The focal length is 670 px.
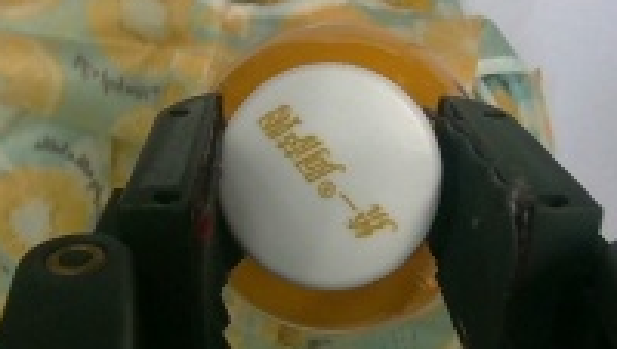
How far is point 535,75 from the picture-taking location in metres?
0.292

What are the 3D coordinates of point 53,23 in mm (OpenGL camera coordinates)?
(-100, 59, -253)

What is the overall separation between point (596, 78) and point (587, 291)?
0.273 metres

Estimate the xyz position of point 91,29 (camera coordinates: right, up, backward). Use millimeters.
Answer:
(-86, 57, -256)

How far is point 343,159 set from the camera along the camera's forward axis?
0.307 ft

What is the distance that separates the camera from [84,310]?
6.5 centimetres

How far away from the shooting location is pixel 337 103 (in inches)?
3.70

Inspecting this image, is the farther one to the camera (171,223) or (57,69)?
(57,69)

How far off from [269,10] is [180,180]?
194mm

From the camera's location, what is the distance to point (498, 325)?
80mm

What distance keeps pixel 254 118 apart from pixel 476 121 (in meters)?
0.032

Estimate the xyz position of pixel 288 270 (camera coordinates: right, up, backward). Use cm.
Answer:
(-0.3, -1.3, -9.5)

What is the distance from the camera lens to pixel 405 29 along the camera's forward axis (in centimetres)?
26.0

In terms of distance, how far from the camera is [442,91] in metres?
0.116

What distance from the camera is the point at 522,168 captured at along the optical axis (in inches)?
3.29

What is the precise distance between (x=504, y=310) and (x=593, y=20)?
0.926 feet

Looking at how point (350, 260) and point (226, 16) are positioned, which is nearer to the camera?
point (350, 260)

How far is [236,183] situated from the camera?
0.095 m

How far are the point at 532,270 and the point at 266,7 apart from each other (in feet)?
0.678

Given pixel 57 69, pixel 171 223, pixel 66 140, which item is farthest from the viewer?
pixel 66 140

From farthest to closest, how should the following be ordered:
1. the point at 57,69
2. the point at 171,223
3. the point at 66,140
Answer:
the point at 66,140, the point at 57,69, the point at 171,223

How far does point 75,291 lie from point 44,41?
21.0 cm

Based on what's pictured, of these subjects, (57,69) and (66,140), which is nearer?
(57,69)
